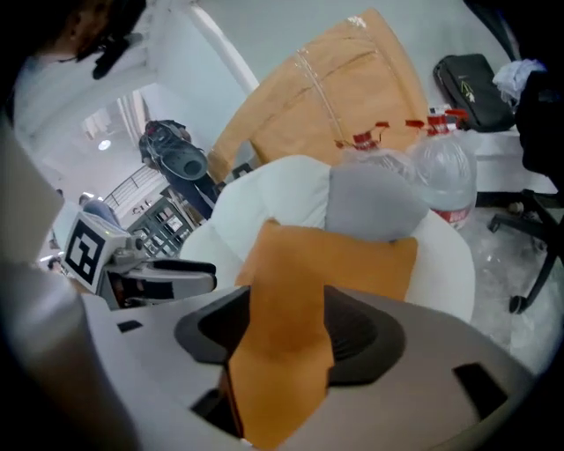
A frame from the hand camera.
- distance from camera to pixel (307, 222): 0.363 m.
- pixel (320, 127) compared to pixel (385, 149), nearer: Pixel (385, 149).
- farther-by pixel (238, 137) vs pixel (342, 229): 0.621 m.
